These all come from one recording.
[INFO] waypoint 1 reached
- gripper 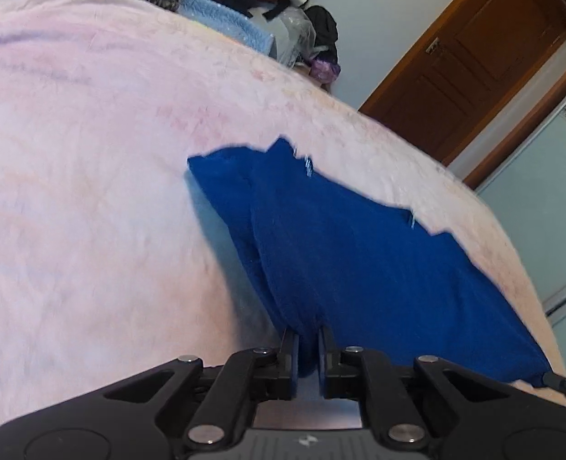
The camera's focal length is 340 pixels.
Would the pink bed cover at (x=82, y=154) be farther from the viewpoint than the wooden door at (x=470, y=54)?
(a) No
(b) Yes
(a) No
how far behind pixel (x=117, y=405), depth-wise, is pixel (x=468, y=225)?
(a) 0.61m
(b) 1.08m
(a) 0.61m
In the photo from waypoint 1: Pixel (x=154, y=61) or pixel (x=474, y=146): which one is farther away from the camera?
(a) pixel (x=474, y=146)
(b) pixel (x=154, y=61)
(a) pixel (x=474, y=146)
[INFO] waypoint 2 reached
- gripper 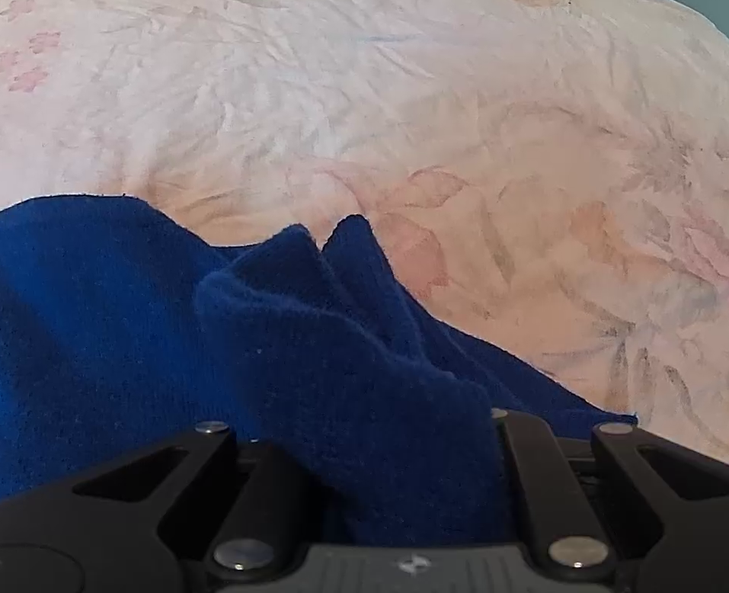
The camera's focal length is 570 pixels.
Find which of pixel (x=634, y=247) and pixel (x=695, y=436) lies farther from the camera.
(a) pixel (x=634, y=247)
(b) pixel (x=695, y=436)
(a) pixel (x=634, y=247)
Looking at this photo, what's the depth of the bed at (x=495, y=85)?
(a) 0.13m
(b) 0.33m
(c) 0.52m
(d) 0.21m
(b) 0.33m
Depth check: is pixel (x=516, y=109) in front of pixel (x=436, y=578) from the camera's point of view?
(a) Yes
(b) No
(b) No
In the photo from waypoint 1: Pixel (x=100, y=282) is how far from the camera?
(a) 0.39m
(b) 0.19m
(b) 0.19m
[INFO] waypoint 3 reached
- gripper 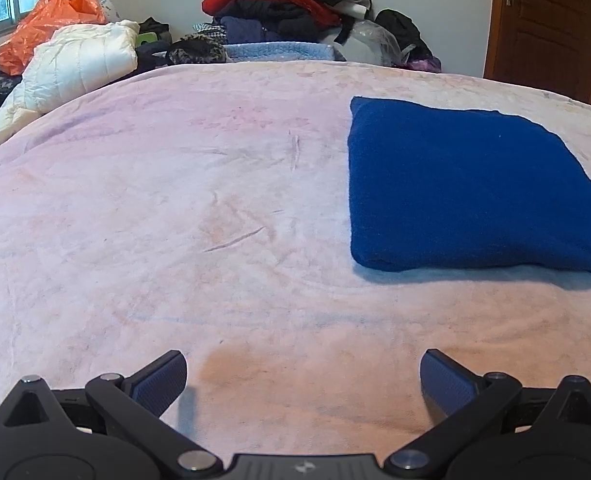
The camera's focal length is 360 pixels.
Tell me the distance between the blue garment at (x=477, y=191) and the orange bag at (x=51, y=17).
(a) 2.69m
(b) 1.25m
(b) 1.25m
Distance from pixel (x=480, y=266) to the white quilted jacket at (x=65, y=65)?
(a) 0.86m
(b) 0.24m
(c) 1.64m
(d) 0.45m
(a) 0.86m
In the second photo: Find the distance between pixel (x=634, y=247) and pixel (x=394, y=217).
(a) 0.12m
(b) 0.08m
(a) 0.12m
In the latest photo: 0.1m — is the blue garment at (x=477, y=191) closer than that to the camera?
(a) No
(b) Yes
(a) No
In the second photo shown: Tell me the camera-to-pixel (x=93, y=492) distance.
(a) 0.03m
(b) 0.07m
(b) 0.07m
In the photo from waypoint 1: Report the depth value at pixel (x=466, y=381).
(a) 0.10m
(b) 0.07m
(b) 0.07m
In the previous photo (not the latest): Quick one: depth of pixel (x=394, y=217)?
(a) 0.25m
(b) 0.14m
(a) 0.25m
